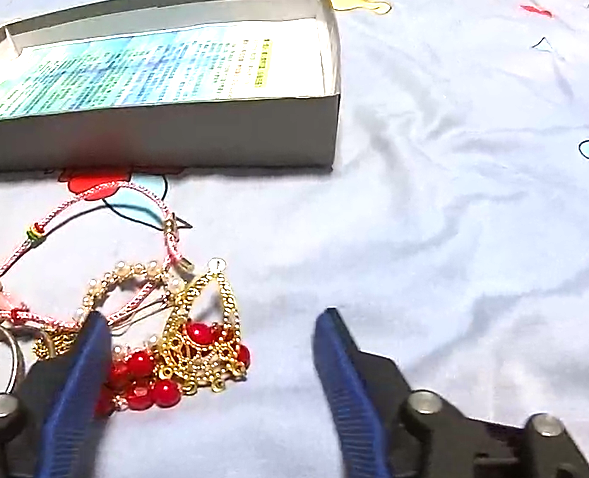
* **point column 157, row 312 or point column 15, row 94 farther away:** Point column 15, row 94.
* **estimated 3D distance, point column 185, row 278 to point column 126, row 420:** 5.5 centimetres.
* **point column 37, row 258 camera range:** 15.7 centimetres.
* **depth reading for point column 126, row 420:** 11.0 centimetres.
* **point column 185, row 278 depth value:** 14.9 centimetres.
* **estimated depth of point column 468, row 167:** 19.4 centimetres.
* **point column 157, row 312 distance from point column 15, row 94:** 24.8 centimetres.
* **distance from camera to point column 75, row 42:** 32.1 centimetres.
